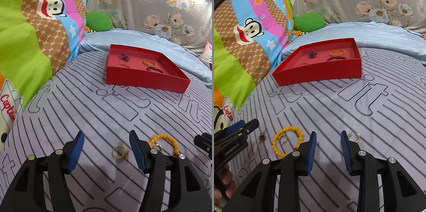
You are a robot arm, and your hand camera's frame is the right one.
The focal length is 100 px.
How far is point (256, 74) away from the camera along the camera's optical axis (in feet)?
1.21

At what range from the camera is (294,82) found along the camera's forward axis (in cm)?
27.1

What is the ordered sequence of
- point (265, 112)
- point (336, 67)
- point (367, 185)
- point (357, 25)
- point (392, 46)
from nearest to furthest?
1. point (367, 185)
2. point (336, 67)
3. point (265, 112)
4. point (392, 46)
5. point (357, 25)

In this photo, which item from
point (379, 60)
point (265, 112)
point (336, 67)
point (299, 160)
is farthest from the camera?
point (379, 60)

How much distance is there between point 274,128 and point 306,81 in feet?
0.47

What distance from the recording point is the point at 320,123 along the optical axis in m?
0.17

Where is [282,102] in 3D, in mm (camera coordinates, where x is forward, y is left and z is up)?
(237, 92, 9)

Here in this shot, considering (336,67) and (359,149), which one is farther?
(336,67)

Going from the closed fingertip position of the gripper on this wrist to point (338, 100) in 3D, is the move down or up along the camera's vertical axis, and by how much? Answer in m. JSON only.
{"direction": "up", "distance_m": 0.051}

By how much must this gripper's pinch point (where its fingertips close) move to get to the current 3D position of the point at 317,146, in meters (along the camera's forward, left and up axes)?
(0.019, 0.017, -0.021)

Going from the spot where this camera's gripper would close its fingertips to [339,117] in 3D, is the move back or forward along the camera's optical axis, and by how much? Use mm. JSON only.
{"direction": "forward", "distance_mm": 41}

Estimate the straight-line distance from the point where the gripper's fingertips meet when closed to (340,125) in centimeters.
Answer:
3.9

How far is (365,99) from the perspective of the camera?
17.5cm

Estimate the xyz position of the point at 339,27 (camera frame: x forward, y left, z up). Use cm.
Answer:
(68.8, -15.3, 70.2)

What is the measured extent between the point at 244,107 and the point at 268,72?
9.05 inches

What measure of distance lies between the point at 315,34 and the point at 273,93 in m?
0.59

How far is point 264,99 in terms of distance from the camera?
0.898 ft

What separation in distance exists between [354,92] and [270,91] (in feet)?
0.81

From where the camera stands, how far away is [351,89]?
20.2 centimetres

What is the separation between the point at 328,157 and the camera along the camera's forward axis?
5.16 inches

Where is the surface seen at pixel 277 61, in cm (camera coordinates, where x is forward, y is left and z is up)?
(49.3, 24.4, 25.1)

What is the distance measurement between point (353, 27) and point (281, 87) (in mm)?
759

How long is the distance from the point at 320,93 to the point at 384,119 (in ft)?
0.45

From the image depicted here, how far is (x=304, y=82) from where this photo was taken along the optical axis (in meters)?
0.26

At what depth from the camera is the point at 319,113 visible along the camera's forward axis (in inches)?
7.28

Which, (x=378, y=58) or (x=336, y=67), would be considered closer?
(x=336, y=67)

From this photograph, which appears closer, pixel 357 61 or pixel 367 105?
pixel 367 105
